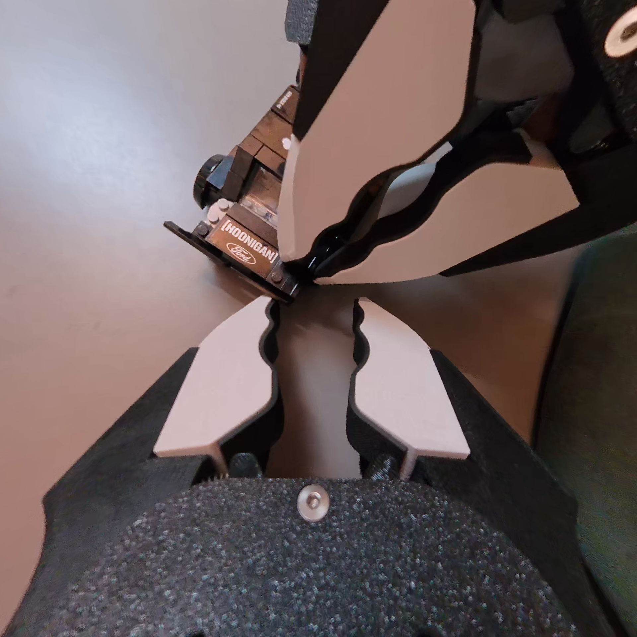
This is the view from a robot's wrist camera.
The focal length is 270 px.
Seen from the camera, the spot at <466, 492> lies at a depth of 2.2 in.
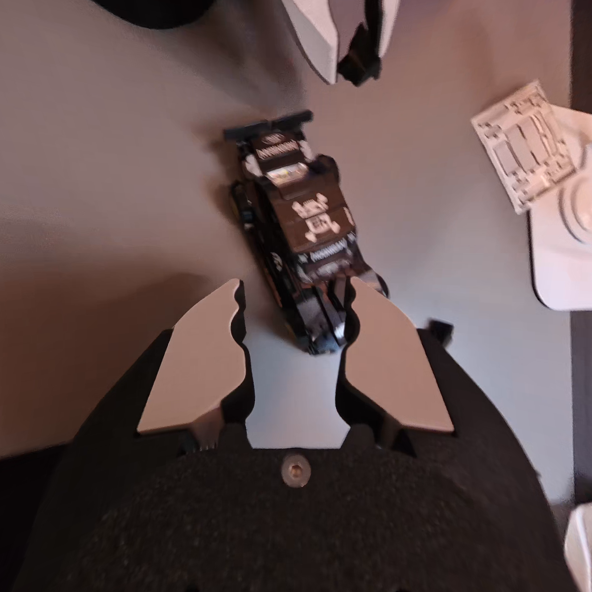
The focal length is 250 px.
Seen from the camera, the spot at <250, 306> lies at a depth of 7.3 in.
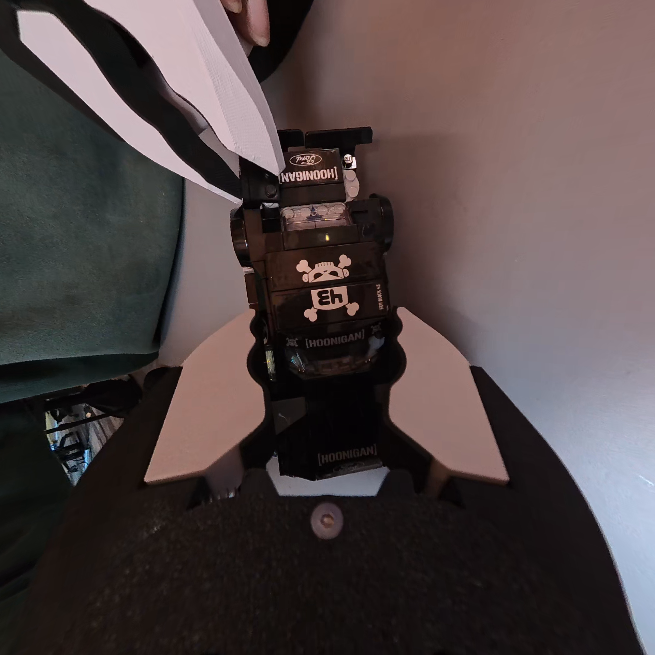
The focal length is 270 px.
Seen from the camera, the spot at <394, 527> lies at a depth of 1.9 in.
